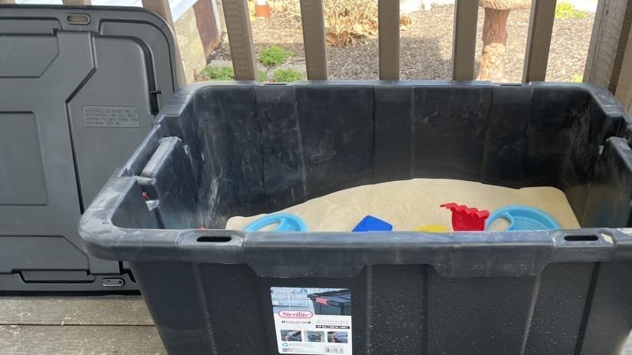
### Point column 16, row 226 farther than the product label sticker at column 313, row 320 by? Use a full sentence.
Compared with the product label sticker at column 313, row 320, point column 16, row 226 is farther from the lens by 283 millimeters.

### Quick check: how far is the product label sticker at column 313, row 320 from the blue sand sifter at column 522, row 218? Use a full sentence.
The estimated distance from the blue sand sifter at column 522, row 218 to the product label sticker at column 313, row 320 is 483 millimeters.

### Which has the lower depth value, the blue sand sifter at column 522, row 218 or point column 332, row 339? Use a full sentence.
Between the blue sand sifter at column 522, row 218 and point column 332, row 339, the one closer to the camera is point column 332, row 339.

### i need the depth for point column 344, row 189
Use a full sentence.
The estimated depth of point column 344, row 189 from the camera is 1432 millimeters.

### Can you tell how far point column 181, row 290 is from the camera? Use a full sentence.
The distance from the camera to point column 181, row 290 comes out to 1014 millimeters.

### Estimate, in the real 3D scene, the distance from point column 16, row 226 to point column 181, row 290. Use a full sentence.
The straight-line distance between point column 16, row 226 and point column 181, row 290 is 468 millimeters.

